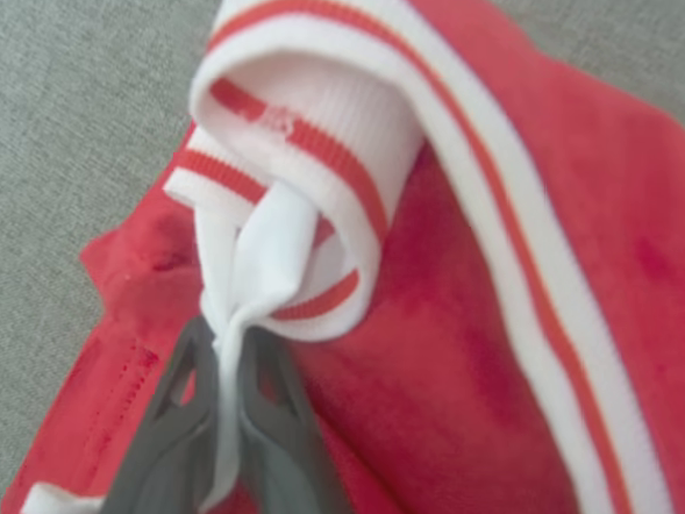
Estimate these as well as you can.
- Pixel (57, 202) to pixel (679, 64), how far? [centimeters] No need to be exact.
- 14 centimeters
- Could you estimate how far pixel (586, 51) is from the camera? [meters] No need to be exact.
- 0.12 meters
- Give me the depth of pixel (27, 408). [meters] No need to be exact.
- 0.14 meters
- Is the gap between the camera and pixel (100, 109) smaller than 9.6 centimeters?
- no
